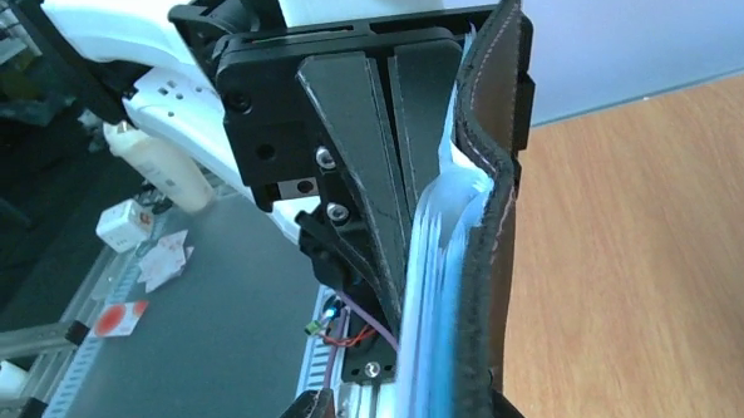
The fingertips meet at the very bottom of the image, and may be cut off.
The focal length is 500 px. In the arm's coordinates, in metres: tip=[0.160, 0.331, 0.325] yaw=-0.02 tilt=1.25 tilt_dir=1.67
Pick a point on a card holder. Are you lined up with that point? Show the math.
Card holder: pixel (483, 257)
Going straight down, the gripper lands: below the picture
Offset right in the picture ≈ 0.024 m
Offset up in the picture ≈ 0.012 m
Picture right, in the arm's axes = (cos(yaw), sin(yaw)) = (cos(-0.02), sin(-0.02)) = (1.000, -0.020)
Picture up, in the arm's axes = (-sin(yaw), cos(yaw)) = (0.020, 1.000)
Move = offset right * picture right + offset up * picture up = 0.024 * (1.000, -0.020) + 0.012 * (0.020, 1.000) = (0.024, 0.012) m
Goal = tip + move = (0.160, 0.331) + (0.024, 0.012) = (0.184, 0.343) m
Distance to move = sqrt(0.024^2 + 0.012^2) = 0.027 m
Lined up (within 0.02 m)? 0.027 >= 0.02, so no
